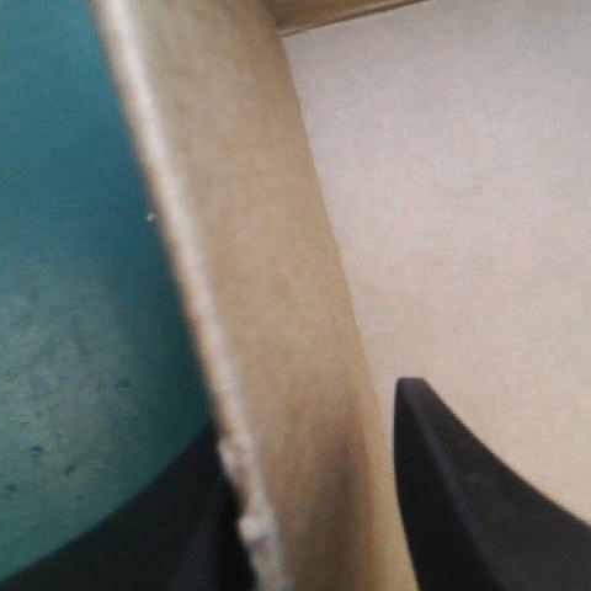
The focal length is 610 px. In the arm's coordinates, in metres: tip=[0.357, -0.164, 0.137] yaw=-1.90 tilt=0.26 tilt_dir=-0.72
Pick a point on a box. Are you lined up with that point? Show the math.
Box: pixel (467, 196)
Spot straight below the gripper: (316, 354)
Error right in the image ≈ 0.042 m
Error up in the image ≈ 0.043 m
Image right, in the arm's axes = (cos(yaw), sin(yaw)) = (cos(-1.90), sin(-1.90)) = (-0.323, -0.946)
Image up, in the arm's axes = (-sin(yaw), cos(yaw)) = (0.946, -0.323)
Move = error right × image right + error up × image up = 0.042 × (-0.323, -0.946) + 0.043 × (0.946, -0.323) = (0.027, -0.054) m
Goal = tip + move = (0.357, -0.164) + (0.027, -0.054) = (0.384, -0.218) m
Length of the move = √(0.027² + (-0.054)²) = 0.060 m
Lined up (within 0.02 m)? 0.060 ≥ 0.02, so no
